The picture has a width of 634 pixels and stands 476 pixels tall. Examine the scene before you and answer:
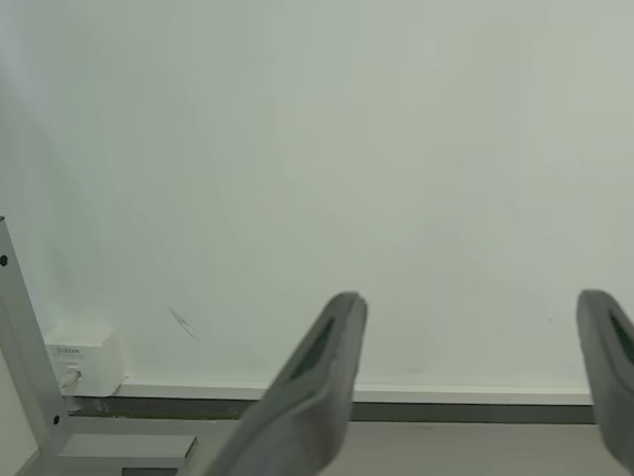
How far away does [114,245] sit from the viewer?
32.11 inches

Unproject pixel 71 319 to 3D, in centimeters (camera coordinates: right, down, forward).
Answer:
(-35.2, 12.2, 87.8)

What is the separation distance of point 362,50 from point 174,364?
1.802 feet

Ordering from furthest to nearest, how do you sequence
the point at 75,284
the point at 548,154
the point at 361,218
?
1. the point at 75,284
2. the point at 361,218
3. the point at 548,154

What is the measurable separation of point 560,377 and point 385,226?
369mm

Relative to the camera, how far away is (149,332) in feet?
2.83

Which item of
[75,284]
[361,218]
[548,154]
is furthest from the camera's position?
[75,284]

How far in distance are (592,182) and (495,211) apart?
13.6 centimetres

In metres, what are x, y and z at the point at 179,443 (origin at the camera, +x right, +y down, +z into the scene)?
(-0.176, 0.271, 0.739)

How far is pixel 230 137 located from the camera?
28.48 inches

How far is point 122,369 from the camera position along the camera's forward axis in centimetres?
89.0

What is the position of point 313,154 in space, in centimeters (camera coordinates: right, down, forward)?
(-0.1, -10.7, 70.8)

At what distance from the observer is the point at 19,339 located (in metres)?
0.70

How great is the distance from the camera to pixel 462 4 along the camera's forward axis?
603 mm

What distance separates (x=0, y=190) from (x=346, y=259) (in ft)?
1.54

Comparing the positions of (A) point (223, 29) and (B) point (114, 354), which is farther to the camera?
(B) point (114, 354)

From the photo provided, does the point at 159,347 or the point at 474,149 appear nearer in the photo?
the point at 474,149

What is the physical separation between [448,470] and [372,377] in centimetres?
18.1

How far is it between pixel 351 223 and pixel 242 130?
0.588 ft

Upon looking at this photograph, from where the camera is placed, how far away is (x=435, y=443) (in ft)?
2.57

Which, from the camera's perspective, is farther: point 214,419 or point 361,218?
point 214,419

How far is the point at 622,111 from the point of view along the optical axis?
59.9 centimetres

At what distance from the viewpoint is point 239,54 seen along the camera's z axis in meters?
0.68
